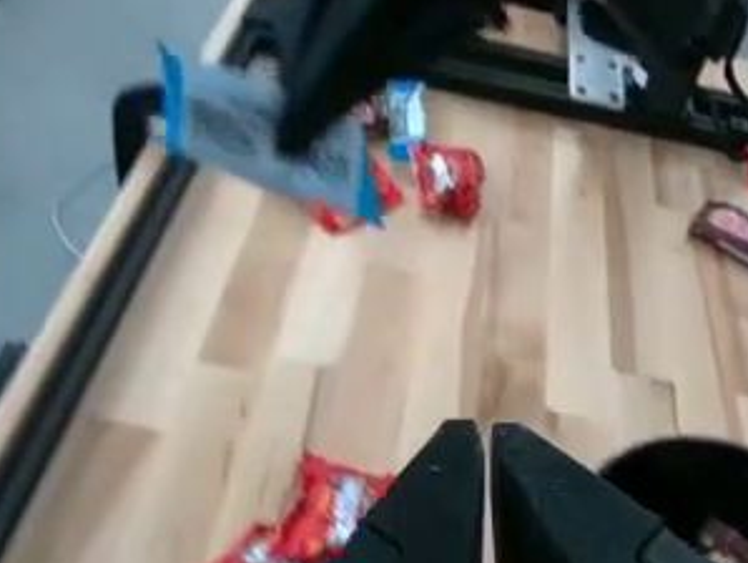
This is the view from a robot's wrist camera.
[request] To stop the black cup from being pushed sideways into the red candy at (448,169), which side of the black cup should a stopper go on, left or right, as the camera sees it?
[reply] Left
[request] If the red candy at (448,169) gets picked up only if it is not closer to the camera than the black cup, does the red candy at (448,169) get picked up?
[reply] Yes
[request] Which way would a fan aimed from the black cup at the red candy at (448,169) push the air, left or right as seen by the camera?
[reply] Left
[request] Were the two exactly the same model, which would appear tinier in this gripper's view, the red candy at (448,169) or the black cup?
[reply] The red candy
